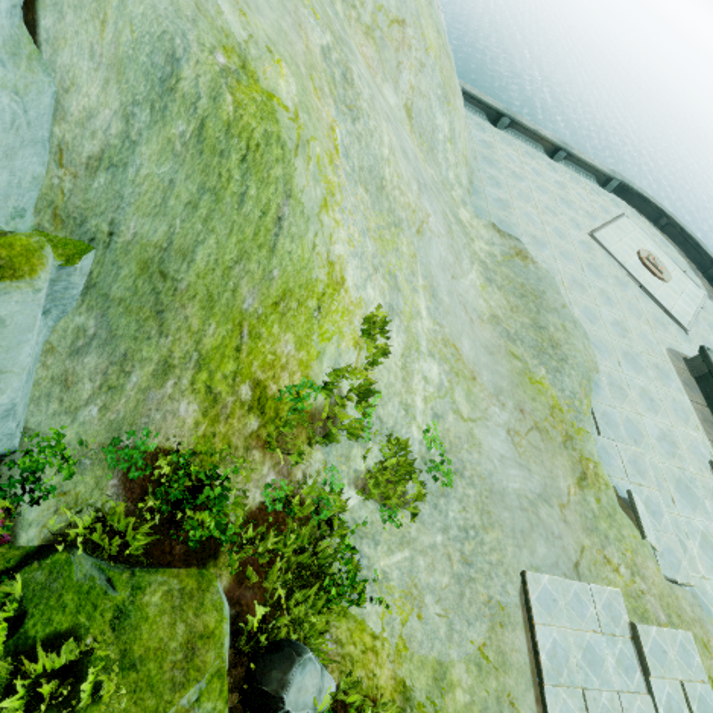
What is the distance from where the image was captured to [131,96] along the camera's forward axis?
428 centimetres

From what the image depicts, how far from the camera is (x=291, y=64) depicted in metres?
5.77

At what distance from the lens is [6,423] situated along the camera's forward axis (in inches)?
185

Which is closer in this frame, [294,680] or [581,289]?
[294,680]

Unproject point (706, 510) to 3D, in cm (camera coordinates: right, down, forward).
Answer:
(973, 418, 1382)

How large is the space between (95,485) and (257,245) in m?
3.35

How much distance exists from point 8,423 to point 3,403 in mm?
706

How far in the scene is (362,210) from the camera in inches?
313

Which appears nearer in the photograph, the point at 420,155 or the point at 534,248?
the point at 420,155

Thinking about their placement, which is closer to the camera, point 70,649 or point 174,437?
point 70,649

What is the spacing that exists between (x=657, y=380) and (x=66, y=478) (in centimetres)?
1736

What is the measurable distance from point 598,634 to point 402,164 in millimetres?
9632

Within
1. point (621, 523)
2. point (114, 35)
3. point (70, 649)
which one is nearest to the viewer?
point (114, 35)

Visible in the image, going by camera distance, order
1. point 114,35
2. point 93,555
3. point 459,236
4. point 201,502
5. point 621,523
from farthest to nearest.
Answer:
point 459,236 → point 621,523 → point 201,502 → point 93,555 → point 114,35

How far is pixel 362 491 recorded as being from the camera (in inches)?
309

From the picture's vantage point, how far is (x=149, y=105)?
4.38 m

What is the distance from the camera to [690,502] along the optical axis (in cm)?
1368

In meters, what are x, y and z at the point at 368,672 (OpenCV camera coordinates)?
(0.17, 3.88, 6.49)

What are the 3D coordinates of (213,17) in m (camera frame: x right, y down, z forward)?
(-1.42, -3.39, 4.55)

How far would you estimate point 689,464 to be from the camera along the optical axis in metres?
14.7

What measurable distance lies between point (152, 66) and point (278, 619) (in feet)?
19.5

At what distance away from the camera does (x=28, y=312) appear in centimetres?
385

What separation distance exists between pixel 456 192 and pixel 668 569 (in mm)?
12071
